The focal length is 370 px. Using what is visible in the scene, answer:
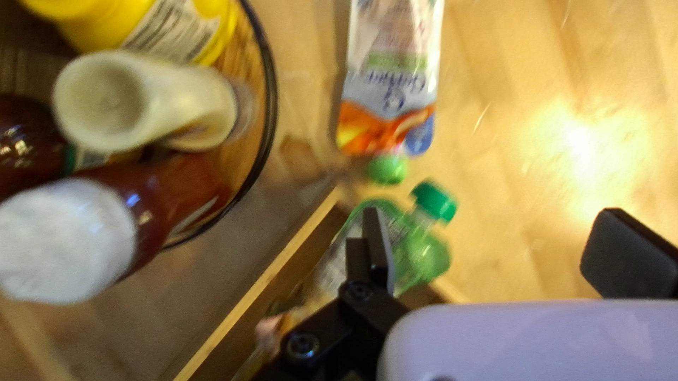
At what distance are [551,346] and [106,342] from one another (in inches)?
15.93

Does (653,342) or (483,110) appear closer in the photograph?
(653,342)

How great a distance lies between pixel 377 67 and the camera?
11.14 inches

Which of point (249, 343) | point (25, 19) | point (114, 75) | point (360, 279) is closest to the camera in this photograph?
point (360, 279)

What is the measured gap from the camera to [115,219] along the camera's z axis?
0.547 feet

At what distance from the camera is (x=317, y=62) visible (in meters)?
0.303

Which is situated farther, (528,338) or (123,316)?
(123,316)

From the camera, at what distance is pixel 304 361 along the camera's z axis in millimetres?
91

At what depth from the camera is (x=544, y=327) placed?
75mm

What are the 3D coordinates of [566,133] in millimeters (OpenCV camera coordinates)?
(193, -54, 311)

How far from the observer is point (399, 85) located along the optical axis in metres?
0.282

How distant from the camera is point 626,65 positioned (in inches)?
11.80

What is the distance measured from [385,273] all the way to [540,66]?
0.903 ft

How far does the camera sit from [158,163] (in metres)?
0.215

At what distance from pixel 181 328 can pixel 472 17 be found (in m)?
0.375

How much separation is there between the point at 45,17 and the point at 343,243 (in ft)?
0.660

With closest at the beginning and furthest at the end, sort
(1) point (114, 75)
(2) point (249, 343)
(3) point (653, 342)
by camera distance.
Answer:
1. (3) point (653, 342)
2. (1) point (114, 75)
3. (2) point (249, 343)

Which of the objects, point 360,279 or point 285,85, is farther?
point 285,85

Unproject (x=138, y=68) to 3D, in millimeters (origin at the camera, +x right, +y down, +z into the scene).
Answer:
(-82, -53, 153)

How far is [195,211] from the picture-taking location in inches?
9.30

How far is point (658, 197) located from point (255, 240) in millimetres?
355

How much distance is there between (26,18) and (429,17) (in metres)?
0.299

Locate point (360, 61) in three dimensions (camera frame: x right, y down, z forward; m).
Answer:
(0.018, -0.106, 0.287)
